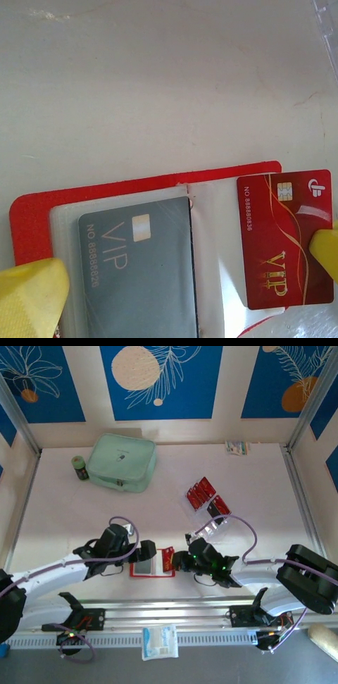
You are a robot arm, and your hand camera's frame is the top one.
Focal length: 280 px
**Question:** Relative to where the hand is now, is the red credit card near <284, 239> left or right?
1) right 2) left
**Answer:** 1)

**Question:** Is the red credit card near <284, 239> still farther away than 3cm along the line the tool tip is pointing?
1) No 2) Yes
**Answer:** 2)

